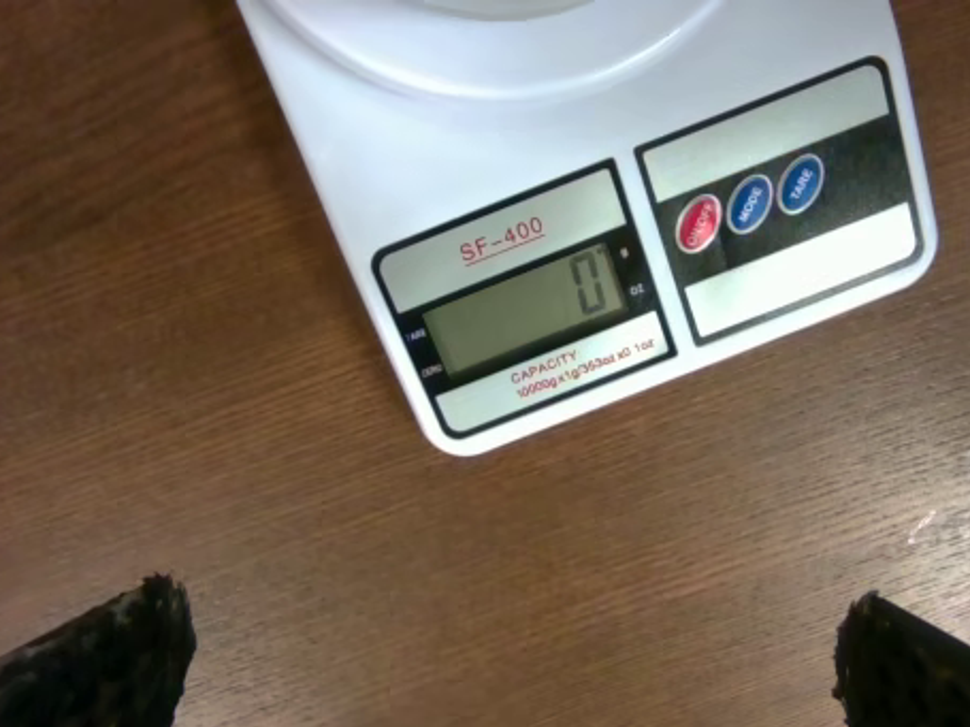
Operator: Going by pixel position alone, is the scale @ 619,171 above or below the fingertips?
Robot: above
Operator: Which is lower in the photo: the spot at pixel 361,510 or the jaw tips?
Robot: the jaw tips
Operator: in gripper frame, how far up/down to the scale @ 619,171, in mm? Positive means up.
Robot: +43
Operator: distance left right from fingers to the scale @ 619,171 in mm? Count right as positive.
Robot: +24
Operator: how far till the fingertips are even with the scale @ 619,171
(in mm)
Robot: 114
